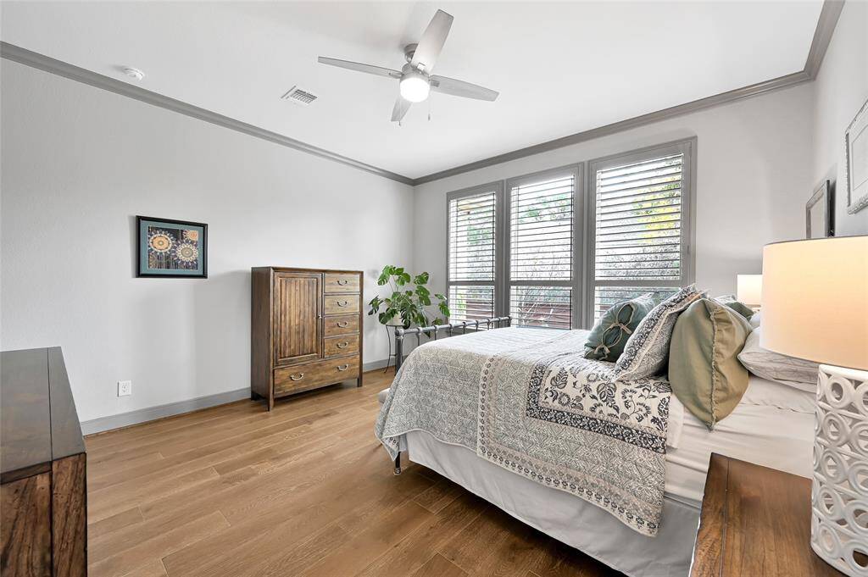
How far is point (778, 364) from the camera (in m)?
1.213
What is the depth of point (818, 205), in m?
2.166
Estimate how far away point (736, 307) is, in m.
1.920
